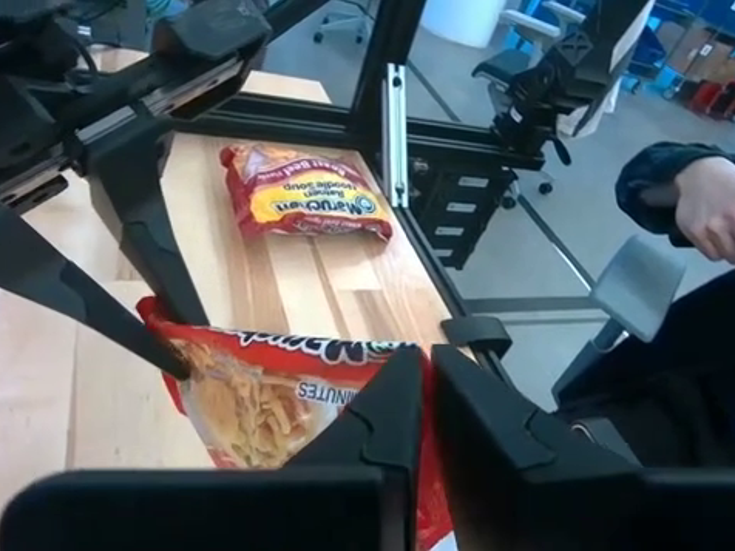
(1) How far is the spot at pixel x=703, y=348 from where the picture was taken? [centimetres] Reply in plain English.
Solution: The camera is separated from the spot at pixel x=703, y=348 by 67.7 cm.
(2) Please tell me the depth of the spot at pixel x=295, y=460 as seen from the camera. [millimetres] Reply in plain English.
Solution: From where the picture was taken, the spot at pixel x=295, y=460 is about 62 mm away.
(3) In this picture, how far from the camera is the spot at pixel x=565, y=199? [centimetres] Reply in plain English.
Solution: Looking through the camera, the spot at pixel x=565, y=199 is about 276.8 cm away.
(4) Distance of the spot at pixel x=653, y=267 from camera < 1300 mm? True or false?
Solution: true
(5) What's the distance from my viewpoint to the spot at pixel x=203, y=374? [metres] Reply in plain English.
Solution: The camera is separated from the spot at pixel x=203, y=374 by 0.161 m.
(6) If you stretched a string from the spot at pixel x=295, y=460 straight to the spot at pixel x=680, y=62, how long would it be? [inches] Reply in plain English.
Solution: The spot at pixel x=295, y=460 and the spot at pixel x=680, y=62 sit about 233.8 in from each other.
